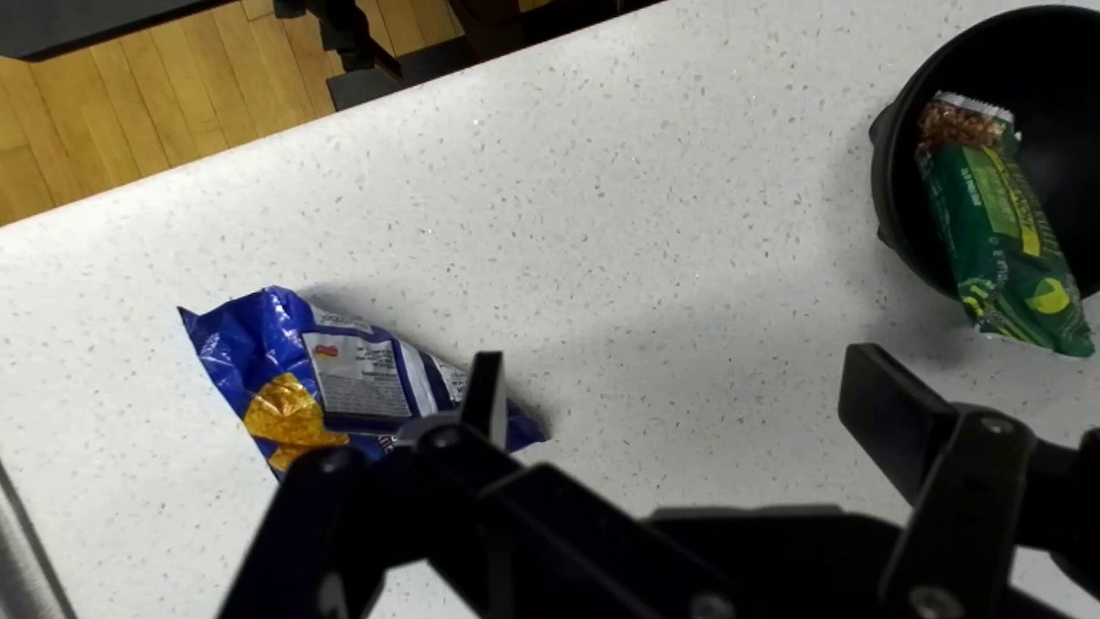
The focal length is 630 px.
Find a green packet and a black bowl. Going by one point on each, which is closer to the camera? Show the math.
Green packet: pixel (1014, 278), depth ≈ 24.0 cm
Black bowl: pixel (1017, 63), depth ≈ 28.0 cm
Comparison: 24.0 < 28.0
Closer: green packet
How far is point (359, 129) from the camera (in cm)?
31.5
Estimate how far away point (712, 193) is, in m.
0.318
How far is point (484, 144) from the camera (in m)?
0.315
